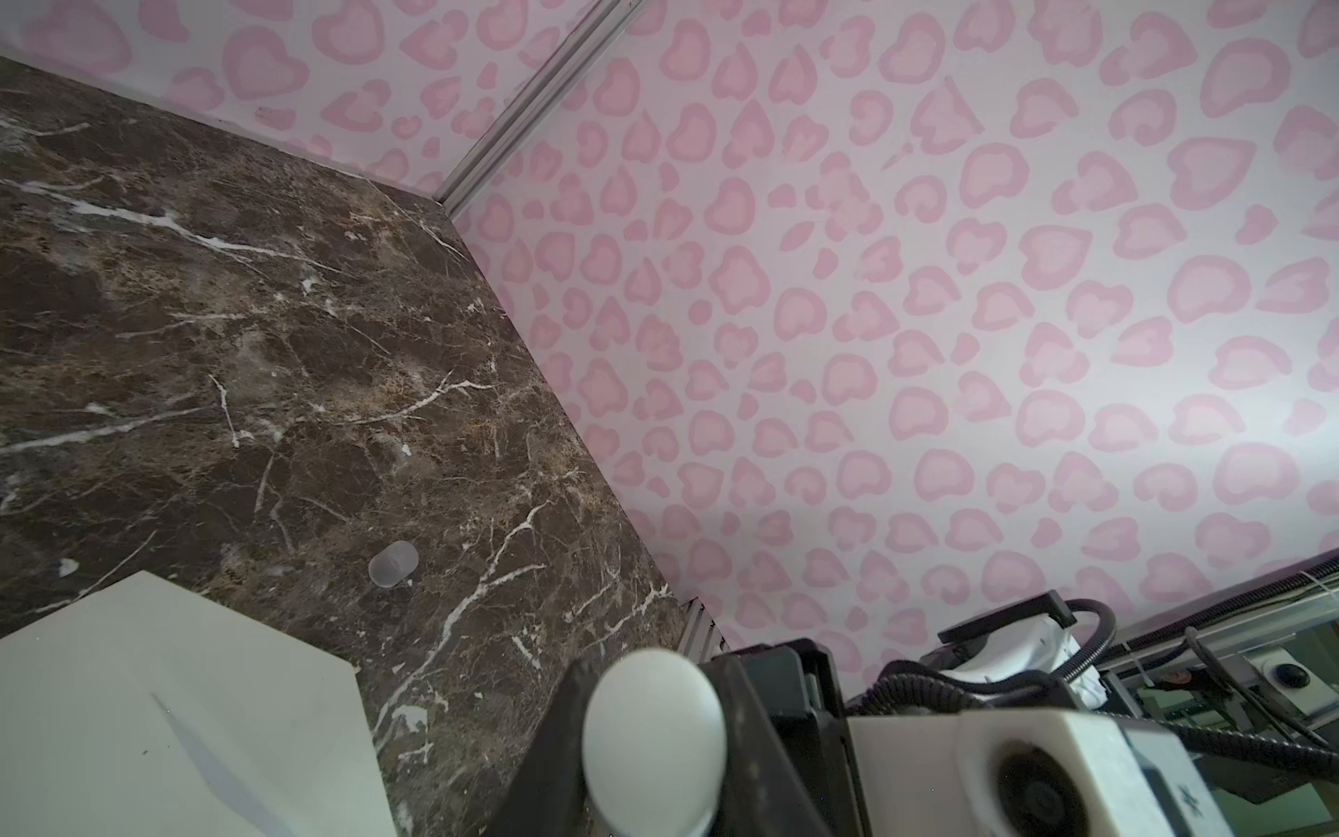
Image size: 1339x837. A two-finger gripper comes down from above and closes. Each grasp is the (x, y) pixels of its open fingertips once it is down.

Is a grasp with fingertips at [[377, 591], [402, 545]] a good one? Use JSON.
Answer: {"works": true}

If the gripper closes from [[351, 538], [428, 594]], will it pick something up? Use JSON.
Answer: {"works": true}

